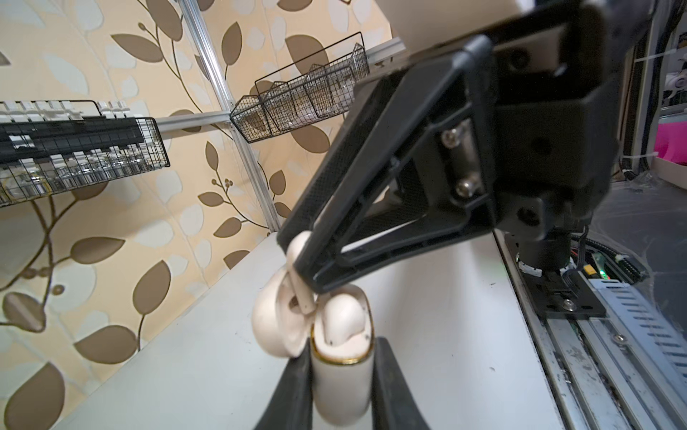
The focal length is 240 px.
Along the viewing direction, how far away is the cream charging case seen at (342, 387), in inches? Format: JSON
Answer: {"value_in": 2.9}
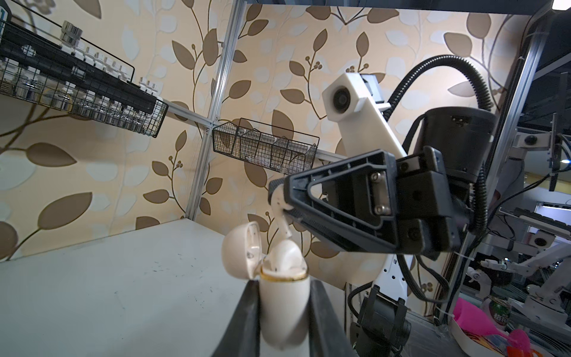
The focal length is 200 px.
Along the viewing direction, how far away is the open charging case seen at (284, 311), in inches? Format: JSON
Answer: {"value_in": 2.8}
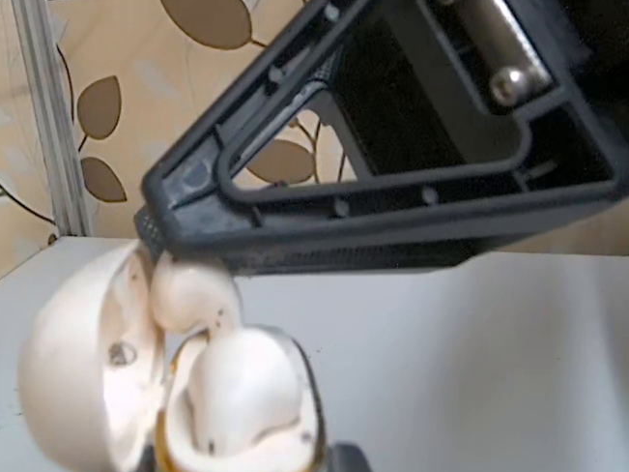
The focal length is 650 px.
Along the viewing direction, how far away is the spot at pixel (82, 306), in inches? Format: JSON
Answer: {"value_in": 3.2}
